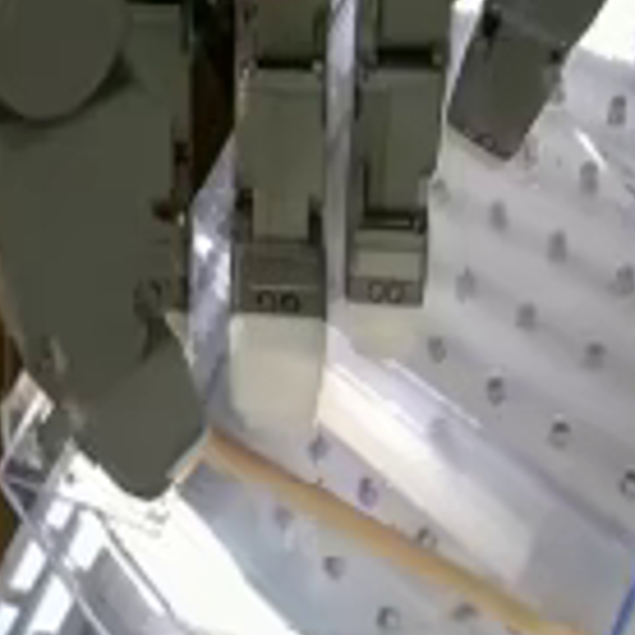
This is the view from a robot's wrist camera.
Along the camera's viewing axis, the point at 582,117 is 309 mm out.
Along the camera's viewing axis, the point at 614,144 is 300 mm out.
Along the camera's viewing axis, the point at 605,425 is 269 mm out.
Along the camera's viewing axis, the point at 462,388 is 293 mm out.
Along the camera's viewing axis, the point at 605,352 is 277 mm out.
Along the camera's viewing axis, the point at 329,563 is 292 mm out.
